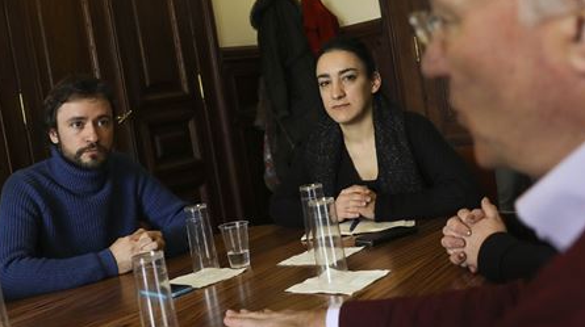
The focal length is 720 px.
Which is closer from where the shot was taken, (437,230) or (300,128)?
(437,230)

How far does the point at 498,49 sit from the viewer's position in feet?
2.38

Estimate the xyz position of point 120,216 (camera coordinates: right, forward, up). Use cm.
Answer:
(-62, 254, -19)

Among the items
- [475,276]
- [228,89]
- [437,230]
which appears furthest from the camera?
[228,89]

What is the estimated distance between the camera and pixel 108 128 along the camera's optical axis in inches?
98.7

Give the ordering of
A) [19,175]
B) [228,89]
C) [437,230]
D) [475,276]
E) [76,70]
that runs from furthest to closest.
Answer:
[228,89] → [76,70] → [19,175] → [437,230] → [475,276]

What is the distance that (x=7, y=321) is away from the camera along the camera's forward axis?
1.30 metres

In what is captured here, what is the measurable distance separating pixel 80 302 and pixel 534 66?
4.21 feet

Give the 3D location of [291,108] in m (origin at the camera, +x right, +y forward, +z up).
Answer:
(-0.01, 4.48, 0.34)

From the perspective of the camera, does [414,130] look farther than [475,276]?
Yes

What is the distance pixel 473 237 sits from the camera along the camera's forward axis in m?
1.41

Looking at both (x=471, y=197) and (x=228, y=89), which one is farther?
(x=228, y=89)

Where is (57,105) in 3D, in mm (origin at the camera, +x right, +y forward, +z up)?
(-828, 2486, 204)

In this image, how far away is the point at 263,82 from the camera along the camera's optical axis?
15.1 feet

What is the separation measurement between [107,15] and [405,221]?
2.52 metres

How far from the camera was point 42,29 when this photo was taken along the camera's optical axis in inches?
143

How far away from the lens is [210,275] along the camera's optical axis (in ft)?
5.68

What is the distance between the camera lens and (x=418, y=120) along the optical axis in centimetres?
262

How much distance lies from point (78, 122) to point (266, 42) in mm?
2297

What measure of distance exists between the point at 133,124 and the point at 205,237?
90.3 inches

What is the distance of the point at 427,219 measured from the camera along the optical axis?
6.86ft

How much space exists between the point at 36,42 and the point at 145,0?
813mm
